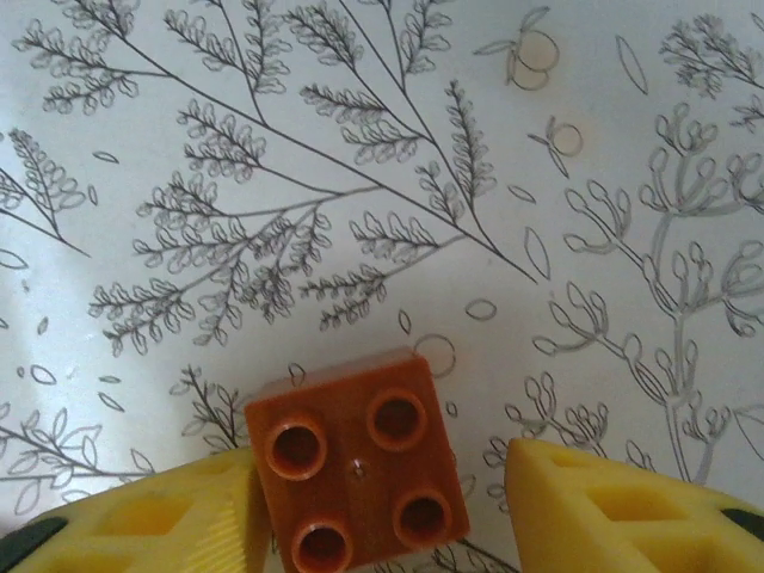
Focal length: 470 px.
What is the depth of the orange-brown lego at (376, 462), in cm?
7.7
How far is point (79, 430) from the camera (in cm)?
9.1
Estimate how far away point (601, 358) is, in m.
0.100
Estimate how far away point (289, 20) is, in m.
0.096
